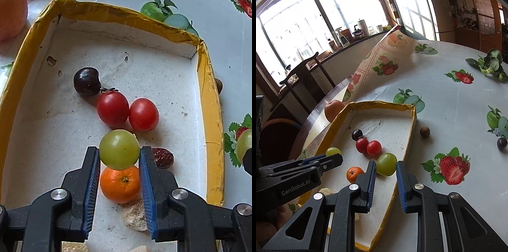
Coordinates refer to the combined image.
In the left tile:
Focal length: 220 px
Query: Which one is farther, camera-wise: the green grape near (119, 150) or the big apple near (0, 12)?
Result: big apple
